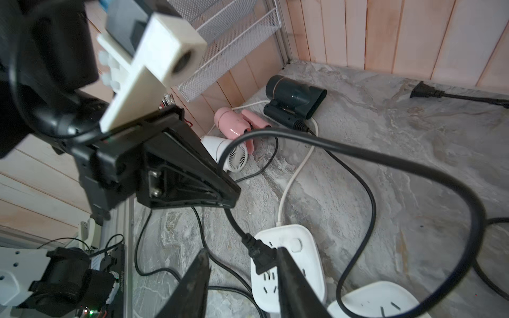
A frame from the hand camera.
<question>Moving a pointer leftward across the image, is the white square power strip at x=292, y=236 reached after the black plug at x=423, y=91?</question>
<answer>yes</answer>
<question>From the camera's view, does the black plug at x=423, y=91 add to the count of things on the gripper's right side?</question>
<answer>yes</answer>
